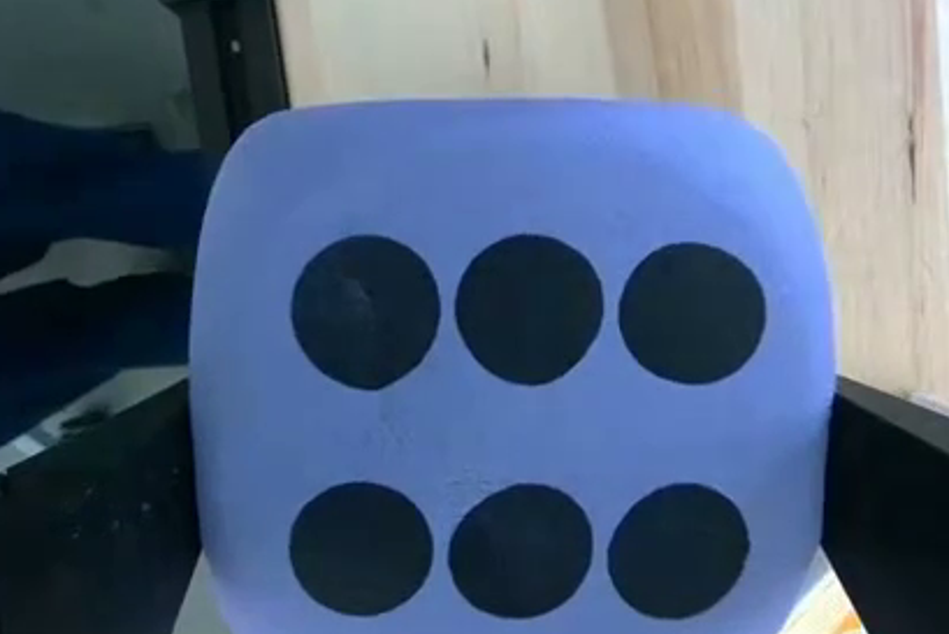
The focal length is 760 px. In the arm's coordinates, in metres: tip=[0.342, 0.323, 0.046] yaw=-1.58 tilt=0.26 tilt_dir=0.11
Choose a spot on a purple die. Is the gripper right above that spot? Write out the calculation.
Purple die: at (509, 393)
Where the gripper would land: (521, 413)
Offset right in the image ≈ -0.003 m
Offset up in the image ≈ 0.008 m
Image right, in the arm's axes = (cos(yaw), sin(yaw)) = (cos(-1.58), sin(-1.58)) = (-0.009, -1.000)
Image up, in the arm's axes = (-sin(yaw), cos(yaw)) = (1.000, -0.009)
Move = offset right × image right + offset up × image up = -0.003 × (-0.009, -1.000) + 0.008 × (1.000, -0.009) = (0.008, 0.003) m
Goal = tip + move = (0.342, 0.323) + (0.008, 0.003) = (0.350, 0.326) m
Length of the move = √(0.008² + 0.003²) = 0.009 m
Lined up (within 0.02 m)? 0.009 < 0.02, so yes
